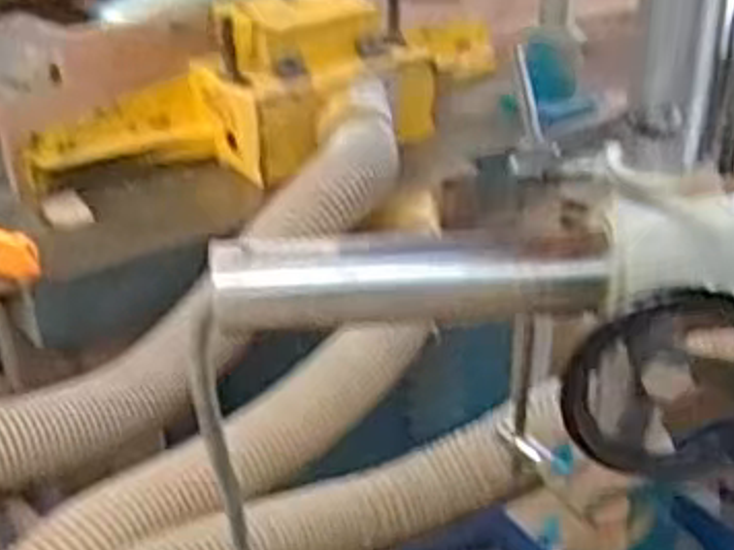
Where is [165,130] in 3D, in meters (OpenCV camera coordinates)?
(-0.337, -0.238, 2.022)

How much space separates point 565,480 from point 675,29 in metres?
0.402

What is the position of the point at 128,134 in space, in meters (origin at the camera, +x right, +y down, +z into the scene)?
(-0.394, -0.227, 1.993)

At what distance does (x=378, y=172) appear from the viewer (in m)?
1.910

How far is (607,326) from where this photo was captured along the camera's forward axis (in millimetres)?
793

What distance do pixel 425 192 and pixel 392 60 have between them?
0.329 m

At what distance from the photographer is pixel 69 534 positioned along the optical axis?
1.331m

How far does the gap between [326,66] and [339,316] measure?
116.5 cm

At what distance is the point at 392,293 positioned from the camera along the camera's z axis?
0.864m

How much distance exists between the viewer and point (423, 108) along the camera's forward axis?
7.108 ft

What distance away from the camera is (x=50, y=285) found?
1.705 meters

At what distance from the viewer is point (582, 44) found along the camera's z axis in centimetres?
217.1

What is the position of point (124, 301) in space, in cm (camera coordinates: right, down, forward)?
(-35.7, 4.3, 173.8)

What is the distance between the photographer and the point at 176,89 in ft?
6.567

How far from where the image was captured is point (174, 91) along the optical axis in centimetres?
200.5
